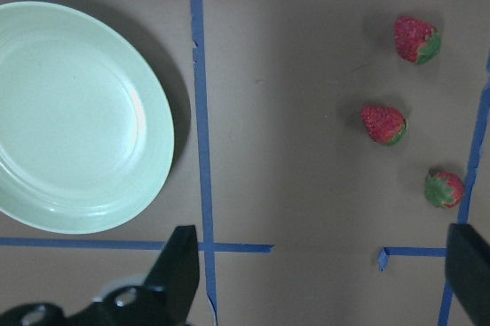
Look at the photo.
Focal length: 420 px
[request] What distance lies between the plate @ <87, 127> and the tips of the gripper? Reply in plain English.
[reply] From the fingertips, the distance to the plate comes to 10.8 in.
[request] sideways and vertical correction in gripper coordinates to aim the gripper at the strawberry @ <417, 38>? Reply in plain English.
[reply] The in-plane displacement from the gripper axis to the strawberry @ <417, 38> amounts to 3.0 in right and 3.1 in up.
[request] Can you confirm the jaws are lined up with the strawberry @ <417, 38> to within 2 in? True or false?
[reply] false
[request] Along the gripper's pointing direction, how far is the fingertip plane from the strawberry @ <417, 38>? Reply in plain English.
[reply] Along where the gripper points, the separation between its tips and the strawberry @ <417, 38> is 6.4 in.
